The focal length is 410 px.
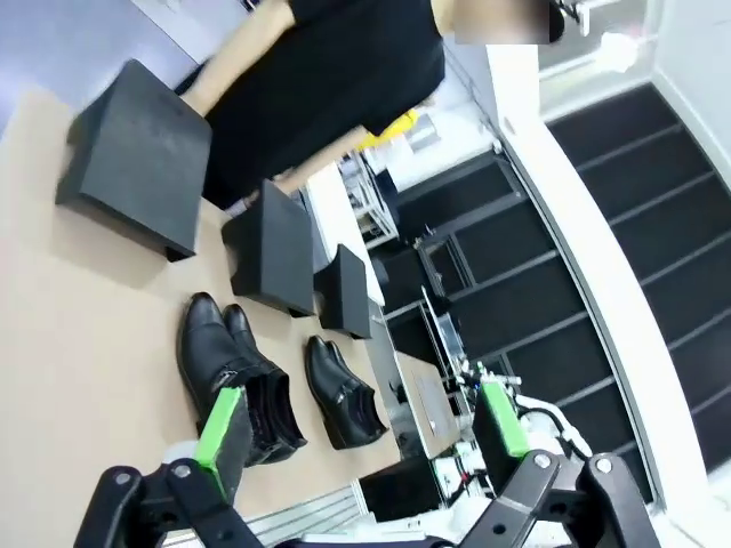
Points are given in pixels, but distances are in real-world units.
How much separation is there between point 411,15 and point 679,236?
4.781 meters

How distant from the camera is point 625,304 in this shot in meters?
3.970

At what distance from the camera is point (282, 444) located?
1.782 feet

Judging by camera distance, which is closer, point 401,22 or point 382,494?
point 401,22

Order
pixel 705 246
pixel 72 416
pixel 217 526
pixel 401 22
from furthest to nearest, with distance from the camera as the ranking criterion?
pixel 705 246, pixel 401 22, pixel 72 416, pixel 217 526

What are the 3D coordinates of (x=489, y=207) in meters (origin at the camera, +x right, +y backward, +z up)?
(1.675, -5.342, 0.983)

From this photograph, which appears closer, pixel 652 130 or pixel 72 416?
pixel 72 416

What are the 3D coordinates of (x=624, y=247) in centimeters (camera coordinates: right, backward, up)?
(301.9, -416.2, 38.6)

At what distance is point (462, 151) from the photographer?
18.815ft

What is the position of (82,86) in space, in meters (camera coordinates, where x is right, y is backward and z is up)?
(-1.365, -1.517, 0.941)

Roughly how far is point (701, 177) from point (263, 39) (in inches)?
219.49

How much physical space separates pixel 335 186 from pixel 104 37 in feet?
5.492

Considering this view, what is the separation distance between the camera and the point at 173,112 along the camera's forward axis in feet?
1.857

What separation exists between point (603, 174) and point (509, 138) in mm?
1374

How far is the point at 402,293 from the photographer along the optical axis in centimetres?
552.6

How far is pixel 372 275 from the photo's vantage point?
2.015 meters

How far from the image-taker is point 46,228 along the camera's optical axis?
1.282ft

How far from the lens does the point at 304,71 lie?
0.800 metres

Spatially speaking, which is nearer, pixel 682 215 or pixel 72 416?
pixel 72 416

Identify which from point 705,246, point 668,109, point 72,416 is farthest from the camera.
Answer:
point 668,109

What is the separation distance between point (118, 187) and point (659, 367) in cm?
481.7

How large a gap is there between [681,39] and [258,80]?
5534 mm

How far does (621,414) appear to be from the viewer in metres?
3.871
